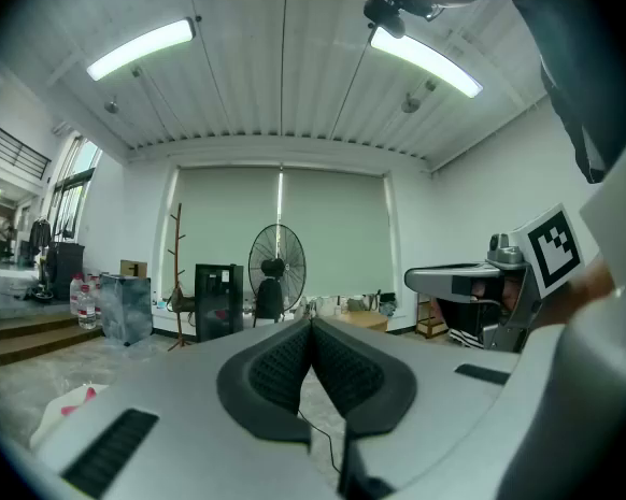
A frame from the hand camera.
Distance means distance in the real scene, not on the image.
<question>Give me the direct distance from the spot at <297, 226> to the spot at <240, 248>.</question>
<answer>87 centimeters</answer>
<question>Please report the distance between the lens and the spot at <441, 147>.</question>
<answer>213 centimeters</answer>
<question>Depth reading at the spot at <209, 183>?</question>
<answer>217 centimeters</answer>
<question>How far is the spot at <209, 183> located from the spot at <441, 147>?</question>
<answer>400 centimeters</answer>
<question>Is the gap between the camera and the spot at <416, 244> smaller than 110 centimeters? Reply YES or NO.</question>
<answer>NO</answer>
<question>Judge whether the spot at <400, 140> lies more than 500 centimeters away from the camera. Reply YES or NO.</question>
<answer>NO</answer>
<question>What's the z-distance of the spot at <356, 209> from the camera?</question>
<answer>246 centimeters</answer>
